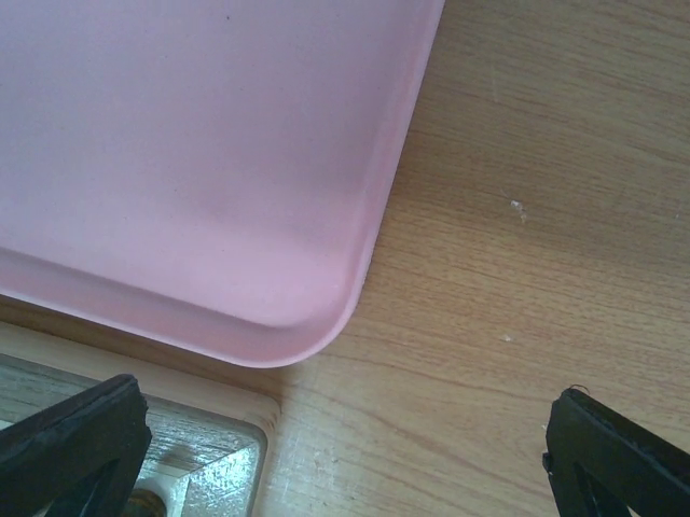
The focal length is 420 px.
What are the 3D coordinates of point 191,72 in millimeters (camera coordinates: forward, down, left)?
(146, -64, 54)

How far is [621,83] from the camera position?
140 millimetres

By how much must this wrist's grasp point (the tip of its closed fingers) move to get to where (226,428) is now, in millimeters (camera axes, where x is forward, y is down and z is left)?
(41, 21, 39)

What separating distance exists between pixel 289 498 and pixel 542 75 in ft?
0.591

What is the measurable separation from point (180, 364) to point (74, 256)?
0.183ft

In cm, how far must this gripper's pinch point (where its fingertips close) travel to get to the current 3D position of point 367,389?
6.4

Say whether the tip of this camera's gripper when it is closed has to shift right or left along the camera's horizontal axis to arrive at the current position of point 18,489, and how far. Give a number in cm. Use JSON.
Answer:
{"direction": "left", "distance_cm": 4.7}

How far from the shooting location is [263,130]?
14.7 cm

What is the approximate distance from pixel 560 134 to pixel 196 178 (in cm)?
12.7

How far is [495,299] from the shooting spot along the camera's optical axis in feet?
0.494

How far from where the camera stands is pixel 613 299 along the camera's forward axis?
0.485ft

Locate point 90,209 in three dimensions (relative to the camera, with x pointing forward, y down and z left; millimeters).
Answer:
(153, -18, 93)

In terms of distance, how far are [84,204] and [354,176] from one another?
9.9 cm

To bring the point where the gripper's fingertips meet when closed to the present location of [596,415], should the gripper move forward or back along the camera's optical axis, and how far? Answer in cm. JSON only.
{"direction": "back", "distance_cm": 1.8}

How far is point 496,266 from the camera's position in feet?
0.489

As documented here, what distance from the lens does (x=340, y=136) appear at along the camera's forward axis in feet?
0.477

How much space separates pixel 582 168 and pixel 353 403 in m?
0.117

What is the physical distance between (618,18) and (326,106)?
10.0 cm

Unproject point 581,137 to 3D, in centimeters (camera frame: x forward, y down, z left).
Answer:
(14.2, -4.1, -8.0)

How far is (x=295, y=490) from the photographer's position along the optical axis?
0.163 metres

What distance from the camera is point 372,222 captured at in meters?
0.137

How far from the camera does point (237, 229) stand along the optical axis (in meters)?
0.151
